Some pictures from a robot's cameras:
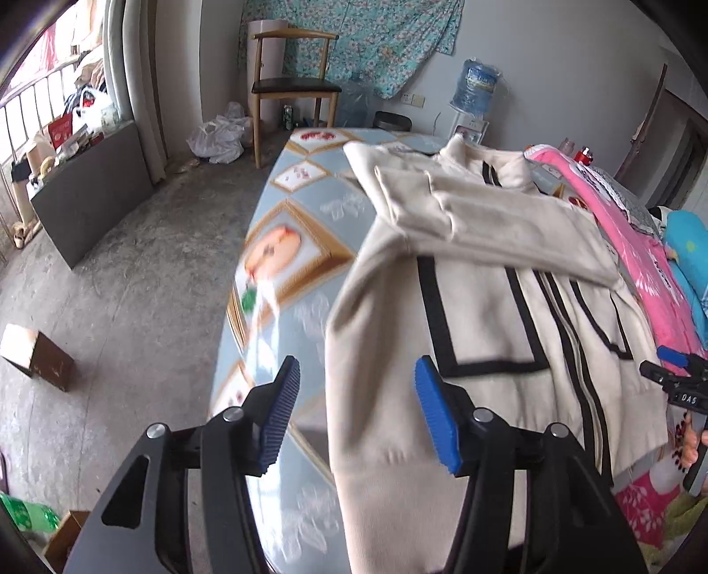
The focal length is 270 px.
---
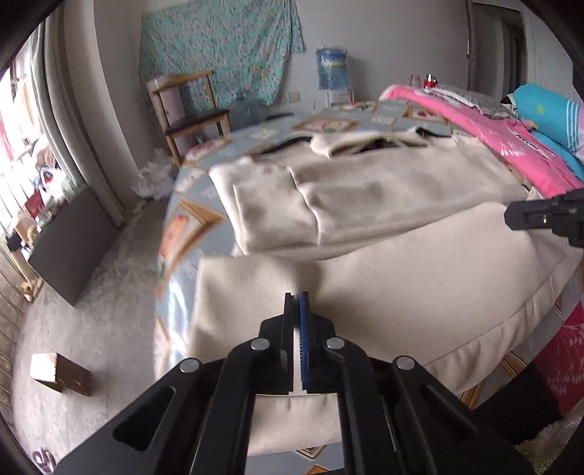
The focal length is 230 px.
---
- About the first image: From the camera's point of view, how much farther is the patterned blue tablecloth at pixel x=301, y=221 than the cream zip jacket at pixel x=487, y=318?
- The patterned blue tablecloth at pixel x=301, y=221 is farther by 5.9 centimeters.
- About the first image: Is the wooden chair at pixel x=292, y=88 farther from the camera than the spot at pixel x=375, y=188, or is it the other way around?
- The wooden chair at pixel x=292, y=88 is further away.
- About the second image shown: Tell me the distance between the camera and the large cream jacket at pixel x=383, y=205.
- 22.0 centimeters.
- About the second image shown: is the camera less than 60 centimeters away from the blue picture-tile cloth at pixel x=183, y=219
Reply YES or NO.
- YES
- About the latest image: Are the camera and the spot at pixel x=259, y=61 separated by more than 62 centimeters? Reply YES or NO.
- YES
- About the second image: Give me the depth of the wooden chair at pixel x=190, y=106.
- The wooden chair at pixel x=190, y=106 sits about 144.7 centimeters away.
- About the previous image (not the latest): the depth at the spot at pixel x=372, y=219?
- The spot at pixel x=372, y=219 sits about 28.3 centimeters away.
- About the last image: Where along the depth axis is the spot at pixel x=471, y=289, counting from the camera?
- Approximately 11.2 centimeters.
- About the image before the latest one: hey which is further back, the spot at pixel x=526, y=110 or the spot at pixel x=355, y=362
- The spot at pixel x=526, y=110, I'd say.
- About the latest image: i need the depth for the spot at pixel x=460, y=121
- That's 42.6 centimeters.
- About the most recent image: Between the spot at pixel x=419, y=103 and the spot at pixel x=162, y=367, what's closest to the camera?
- The spot at pixel x=162, y=367 is closer.
